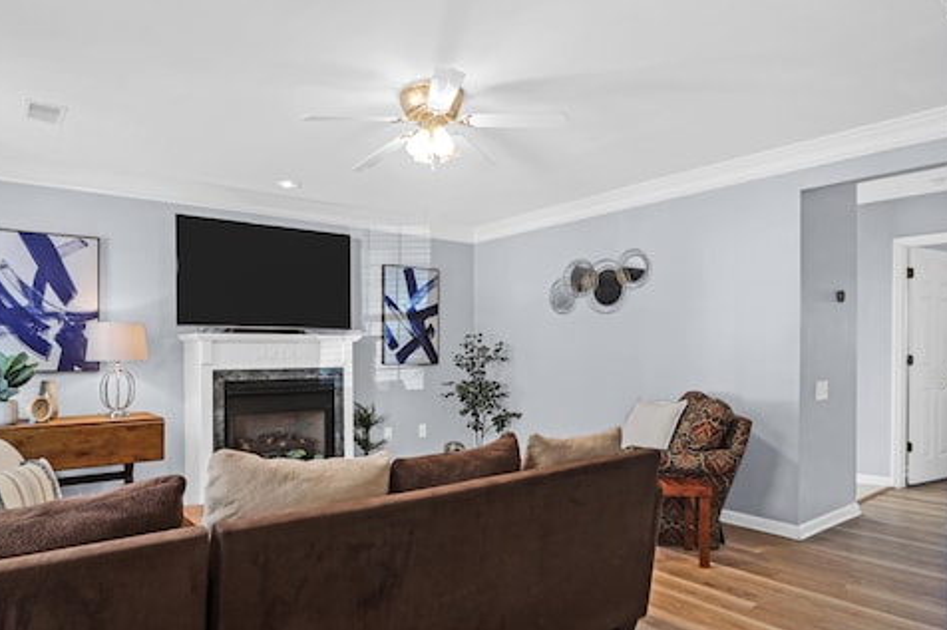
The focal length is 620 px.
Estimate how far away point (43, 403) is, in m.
3.74
